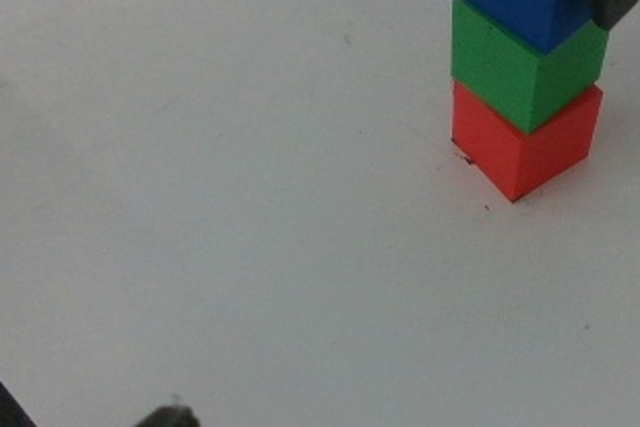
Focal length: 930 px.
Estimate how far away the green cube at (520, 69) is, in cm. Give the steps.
Actual size ≈ 6.3 cm
Opposite edges: (452, 57), (590, 83)
Size in the image = √((590 − 452)² + (83 − 57)²) = 140 px
Depth = focal length × actual size / size in the image = 930 × 6.3 / 140 = 41.9 cm
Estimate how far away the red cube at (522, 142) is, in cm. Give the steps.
Actual size ≈ 6.7 cm
Opposite edges: (454, 141), (589, 143)
Size in the image = √((589 − 454)² + (143 − 141)²) = 135 px
Depth = focal length × actual size / size in the image = 930 × 6.7 / 135 = 46.2 cm
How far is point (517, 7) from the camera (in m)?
0.365
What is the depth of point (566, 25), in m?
0.365
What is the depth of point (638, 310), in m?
0.434
